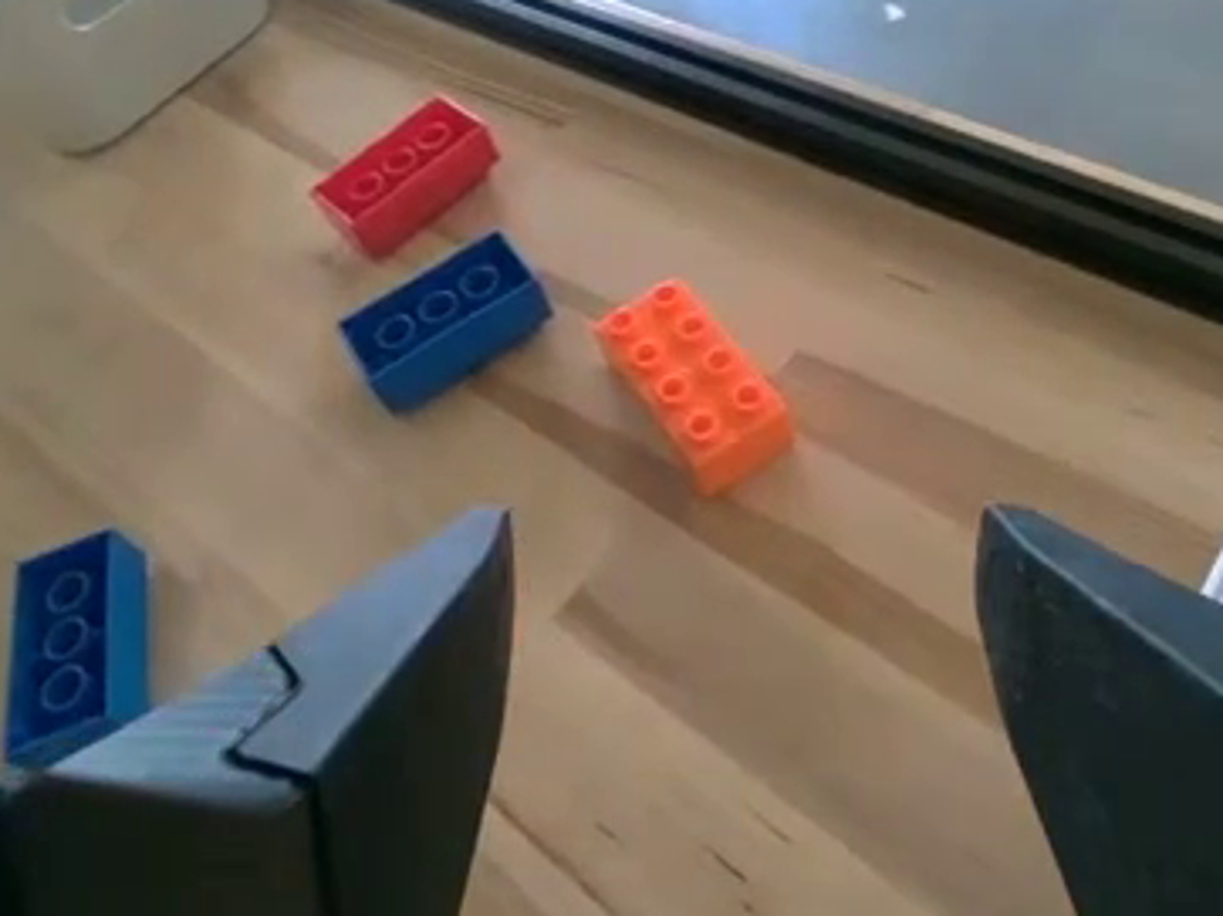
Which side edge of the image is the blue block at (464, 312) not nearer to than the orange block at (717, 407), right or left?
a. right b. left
a
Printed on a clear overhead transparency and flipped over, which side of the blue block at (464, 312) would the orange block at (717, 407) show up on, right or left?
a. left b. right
a
